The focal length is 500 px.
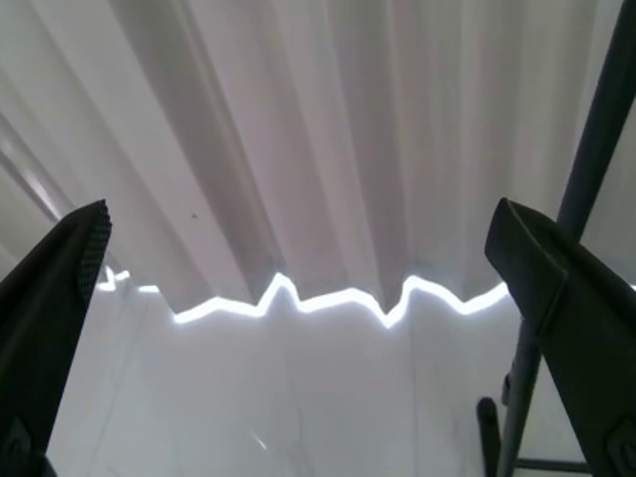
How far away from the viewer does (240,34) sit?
30.89 inches

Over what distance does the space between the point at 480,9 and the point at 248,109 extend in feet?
1.337

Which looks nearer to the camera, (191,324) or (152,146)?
(152,146)

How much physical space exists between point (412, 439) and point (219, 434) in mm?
429

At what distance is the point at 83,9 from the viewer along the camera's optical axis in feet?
2.400

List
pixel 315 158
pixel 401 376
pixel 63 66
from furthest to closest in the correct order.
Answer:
pixel 401 376, pixel 315 158, pixel 63 66

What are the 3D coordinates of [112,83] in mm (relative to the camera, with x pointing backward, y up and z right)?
(-834, 276, -365)

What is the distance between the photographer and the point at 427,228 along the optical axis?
1130mm

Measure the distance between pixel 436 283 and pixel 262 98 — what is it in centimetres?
64.8

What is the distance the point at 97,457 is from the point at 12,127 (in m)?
0.793

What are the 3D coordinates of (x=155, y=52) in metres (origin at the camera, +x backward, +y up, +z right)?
(-0.801, 0.314, -0.275)

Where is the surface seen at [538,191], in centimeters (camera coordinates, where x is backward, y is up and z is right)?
(-99.7, 9.0, 41.7)

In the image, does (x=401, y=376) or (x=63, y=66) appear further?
(x=401, y=376)

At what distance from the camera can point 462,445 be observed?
1.047 m

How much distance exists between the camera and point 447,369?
1147 millimetres

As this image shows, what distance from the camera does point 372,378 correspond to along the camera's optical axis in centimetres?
115.9

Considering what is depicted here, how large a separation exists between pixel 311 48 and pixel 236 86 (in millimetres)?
153

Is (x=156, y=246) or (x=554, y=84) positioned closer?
(x=554, y=84)

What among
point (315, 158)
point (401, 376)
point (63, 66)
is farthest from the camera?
point (401, 376)

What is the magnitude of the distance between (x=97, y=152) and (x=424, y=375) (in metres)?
0.862

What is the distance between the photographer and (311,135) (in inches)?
37.01

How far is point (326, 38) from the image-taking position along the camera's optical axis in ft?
2.562

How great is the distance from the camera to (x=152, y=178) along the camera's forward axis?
1005mm
